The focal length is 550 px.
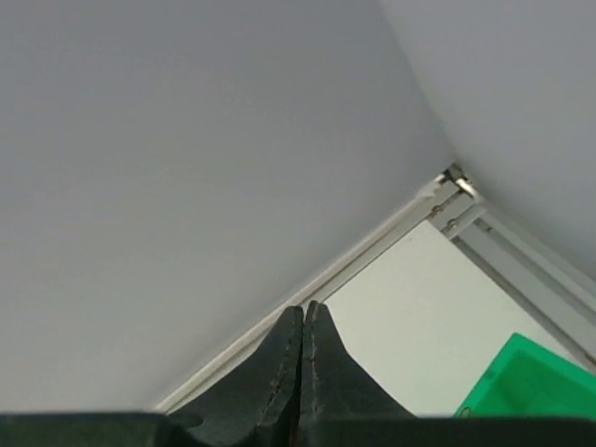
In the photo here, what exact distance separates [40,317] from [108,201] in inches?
5.29

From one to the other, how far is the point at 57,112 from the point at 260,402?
15.82 inches

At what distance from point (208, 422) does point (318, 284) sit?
0.53 metres

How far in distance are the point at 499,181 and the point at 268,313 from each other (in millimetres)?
284

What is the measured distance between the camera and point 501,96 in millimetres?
405

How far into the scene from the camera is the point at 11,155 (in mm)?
430

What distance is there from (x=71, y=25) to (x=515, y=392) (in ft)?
1.33

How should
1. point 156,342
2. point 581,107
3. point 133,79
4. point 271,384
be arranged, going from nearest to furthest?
1. point 271,384
2. point 581,107
3. point 133,79
4. point 156,342

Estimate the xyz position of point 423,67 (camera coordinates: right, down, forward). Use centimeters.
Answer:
(11.5, -14.2, 49.7)

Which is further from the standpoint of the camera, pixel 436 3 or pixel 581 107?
pixel 436 3

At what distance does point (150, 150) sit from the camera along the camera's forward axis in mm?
469

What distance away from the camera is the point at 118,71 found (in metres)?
0.43

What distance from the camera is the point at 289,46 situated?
0.47m

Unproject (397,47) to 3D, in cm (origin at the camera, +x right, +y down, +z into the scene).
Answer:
(9.2, -16.2, 50.7)

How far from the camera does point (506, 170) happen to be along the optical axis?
19.49 inches

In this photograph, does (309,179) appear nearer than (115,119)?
No

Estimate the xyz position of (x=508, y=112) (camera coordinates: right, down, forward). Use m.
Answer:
(0.162, -0.085, 0.416)

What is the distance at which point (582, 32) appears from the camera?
0.28m

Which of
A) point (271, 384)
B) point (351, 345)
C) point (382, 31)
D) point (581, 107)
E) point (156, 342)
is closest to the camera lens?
point (271, 384)

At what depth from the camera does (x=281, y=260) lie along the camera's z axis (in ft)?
1.93

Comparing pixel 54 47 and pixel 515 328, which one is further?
pixel 515 328

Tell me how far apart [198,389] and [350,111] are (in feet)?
1.12

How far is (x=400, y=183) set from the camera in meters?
0.59
